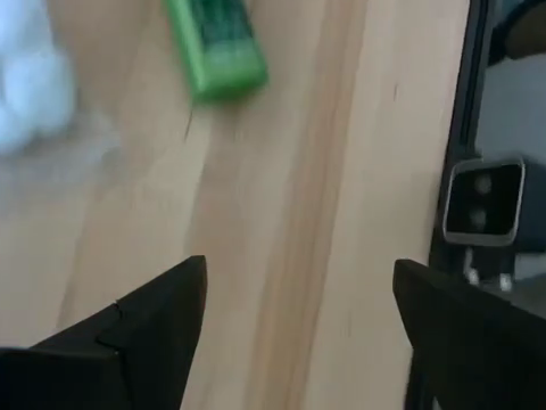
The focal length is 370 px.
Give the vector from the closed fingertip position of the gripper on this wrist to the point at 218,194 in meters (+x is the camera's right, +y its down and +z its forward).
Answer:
(-0.036, -0.025, 0.076)

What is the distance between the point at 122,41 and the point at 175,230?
0.307 feet

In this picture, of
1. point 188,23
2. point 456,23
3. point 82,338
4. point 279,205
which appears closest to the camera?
point 82,338

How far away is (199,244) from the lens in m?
0.18

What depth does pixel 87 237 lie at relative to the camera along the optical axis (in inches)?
6.52

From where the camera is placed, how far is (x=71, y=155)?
0.541ft

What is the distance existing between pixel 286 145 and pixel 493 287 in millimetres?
134

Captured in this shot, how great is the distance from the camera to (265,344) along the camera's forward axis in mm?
189

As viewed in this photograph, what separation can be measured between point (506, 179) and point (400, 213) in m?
0.06

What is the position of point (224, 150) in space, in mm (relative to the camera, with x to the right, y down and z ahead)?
(-25, -27, 187)

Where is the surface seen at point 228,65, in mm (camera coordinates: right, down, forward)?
(-20, -62, 163)

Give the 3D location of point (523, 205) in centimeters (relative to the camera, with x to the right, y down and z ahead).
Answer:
(12.0, 0.0, 17.7)

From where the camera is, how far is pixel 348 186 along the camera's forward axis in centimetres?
20.8

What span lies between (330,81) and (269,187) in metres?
0.07

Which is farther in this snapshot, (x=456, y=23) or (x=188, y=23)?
(x=456, y=23)

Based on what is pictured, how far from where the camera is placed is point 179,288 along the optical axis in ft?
0.27

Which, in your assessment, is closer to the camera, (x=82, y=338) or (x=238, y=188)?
(x=82, y=338)

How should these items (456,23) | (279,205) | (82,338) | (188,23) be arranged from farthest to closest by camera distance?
1. (456,23)
2. (279,205)
3. (188,23)
4. (82,338)

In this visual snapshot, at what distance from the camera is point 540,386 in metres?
0.06

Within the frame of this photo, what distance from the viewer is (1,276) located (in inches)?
6.08

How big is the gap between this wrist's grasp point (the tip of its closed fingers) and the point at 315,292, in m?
0.10

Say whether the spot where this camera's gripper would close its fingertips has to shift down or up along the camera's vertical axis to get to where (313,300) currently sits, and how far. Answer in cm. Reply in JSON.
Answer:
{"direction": "down", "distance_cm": 3.1}

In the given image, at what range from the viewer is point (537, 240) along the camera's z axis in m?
0.18

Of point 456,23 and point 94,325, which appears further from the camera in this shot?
point 456,23

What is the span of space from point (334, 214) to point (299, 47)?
0.309 ft

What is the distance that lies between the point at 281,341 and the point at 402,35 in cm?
19.2

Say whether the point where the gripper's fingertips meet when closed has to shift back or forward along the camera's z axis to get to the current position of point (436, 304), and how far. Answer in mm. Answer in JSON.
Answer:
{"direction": "back", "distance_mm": 24}
